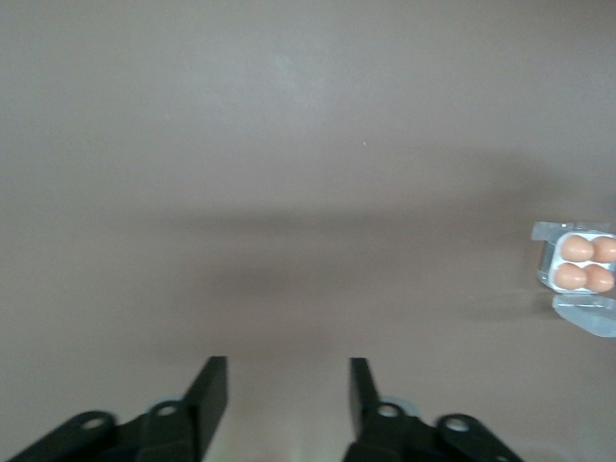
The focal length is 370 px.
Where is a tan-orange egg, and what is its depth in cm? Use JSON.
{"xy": [570, 278], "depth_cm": 56.4}
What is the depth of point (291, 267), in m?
0.570
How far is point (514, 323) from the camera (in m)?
0.630
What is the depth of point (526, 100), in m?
0.538
